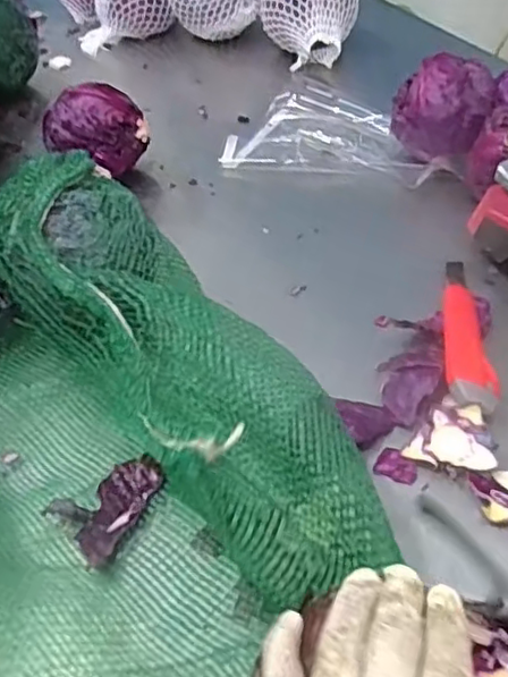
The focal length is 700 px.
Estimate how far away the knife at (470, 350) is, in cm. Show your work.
Opposite edges: (445, 264), (488, 414)
Actual size across the line of sight ≈ 12.4 cm
Size in the image = √((488 - 445)² + (414 - 264)²) = 156 px
Depth = focal length · actual size / size in the image = 700 · 12.4 / 156 = 55.6 cm
